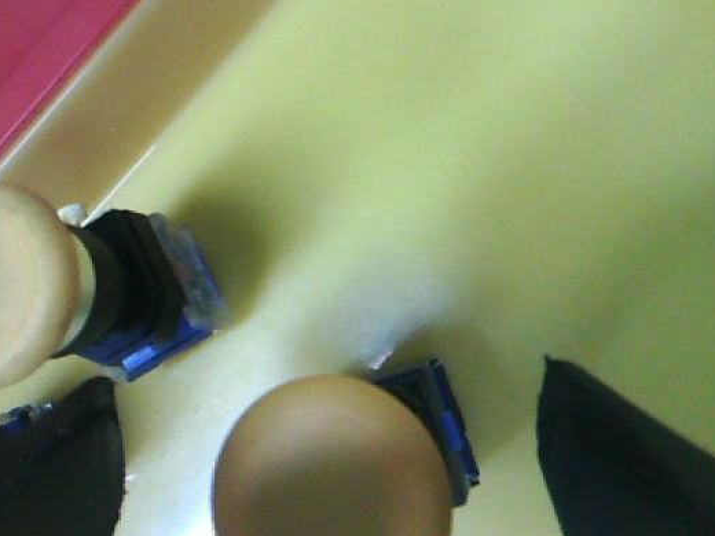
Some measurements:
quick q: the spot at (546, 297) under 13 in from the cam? Yes.
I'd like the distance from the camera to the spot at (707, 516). 72 mm.
